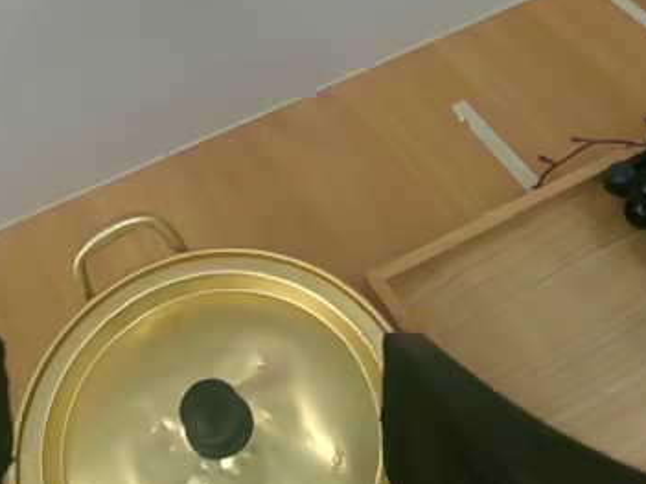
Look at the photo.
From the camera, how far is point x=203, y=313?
33.3 centimeters
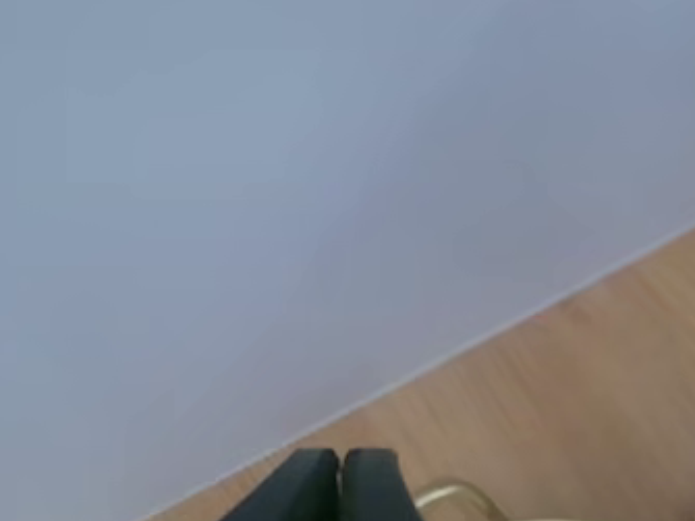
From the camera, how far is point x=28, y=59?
23.5 centimeters
